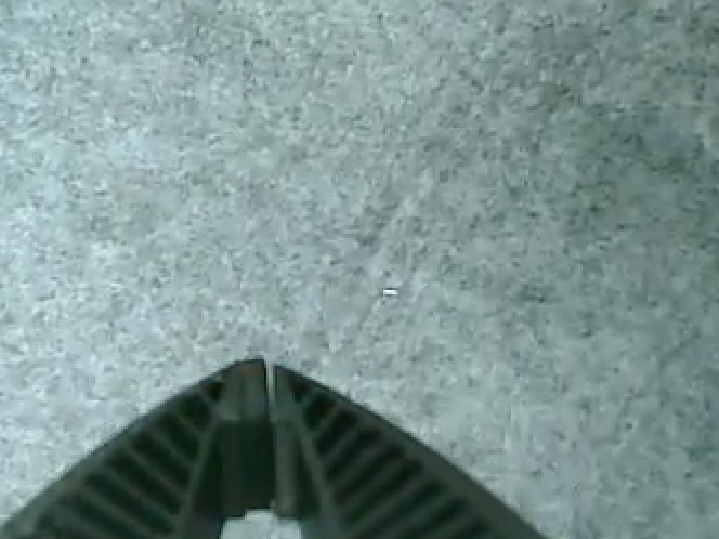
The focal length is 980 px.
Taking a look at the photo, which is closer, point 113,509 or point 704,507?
point 113,509

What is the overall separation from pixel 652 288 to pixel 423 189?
2.28 inches

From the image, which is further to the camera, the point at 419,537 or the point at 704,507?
the point at 704,507

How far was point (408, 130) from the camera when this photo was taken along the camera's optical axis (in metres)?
0.225

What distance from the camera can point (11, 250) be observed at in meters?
0.229

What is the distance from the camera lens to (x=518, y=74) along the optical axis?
8.79 inches

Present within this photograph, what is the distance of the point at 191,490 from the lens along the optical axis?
0.106m

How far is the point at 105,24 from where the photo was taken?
0.222 m

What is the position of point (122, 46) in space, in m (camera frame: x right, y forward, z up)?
(-0.055, 0.223, 0.052)

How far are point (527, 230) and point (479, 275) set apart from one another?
0.050 feet

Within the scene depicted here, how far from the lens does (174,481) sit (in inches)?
4.28

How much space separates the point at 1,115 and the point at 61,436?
77 millimetres

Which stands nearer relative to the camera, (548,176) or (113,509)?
(113,509)

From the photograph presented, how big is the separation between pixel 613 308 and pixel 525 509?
5.3 cm

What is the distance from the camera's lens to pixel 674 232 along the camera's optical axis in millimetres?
228

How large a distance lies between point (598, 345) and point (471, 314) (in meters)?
0.031

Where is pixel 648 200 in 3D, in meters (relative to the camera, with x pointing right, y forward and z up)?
(0.066, 0.227, 0.016)

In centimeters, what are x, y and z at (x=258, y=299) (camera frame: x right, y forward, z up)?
(-2.4, 23.0, -0.7)

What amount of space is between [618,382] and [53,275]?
0.444 feet

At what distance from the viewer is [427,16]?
221 mm

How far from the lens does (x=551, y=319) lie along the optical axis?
23.2cm
